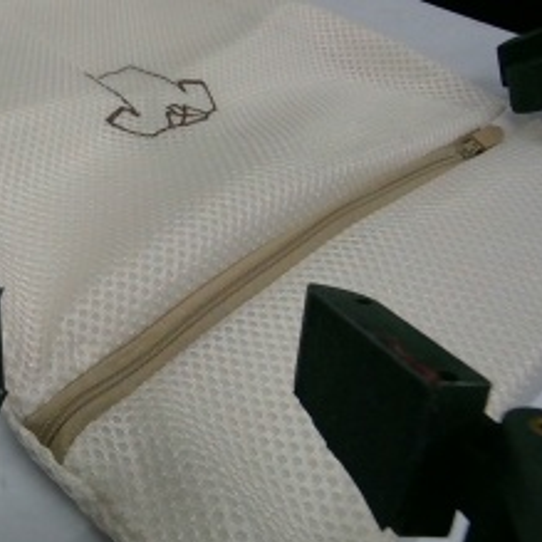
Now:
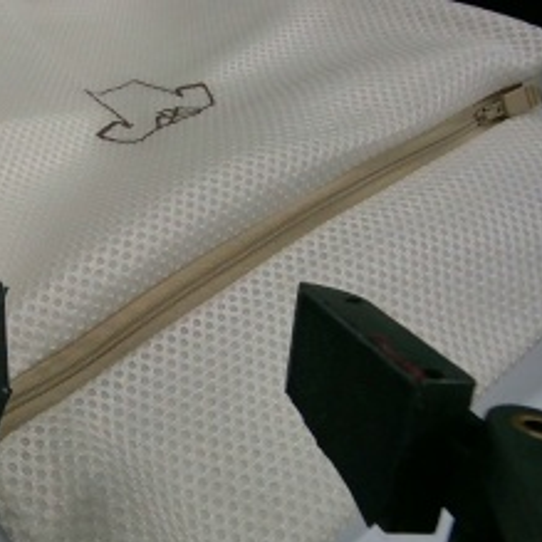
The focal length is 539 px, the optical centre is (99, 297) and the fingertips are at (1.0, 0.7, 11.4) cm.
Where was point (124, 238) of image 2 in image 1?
[159, 244]
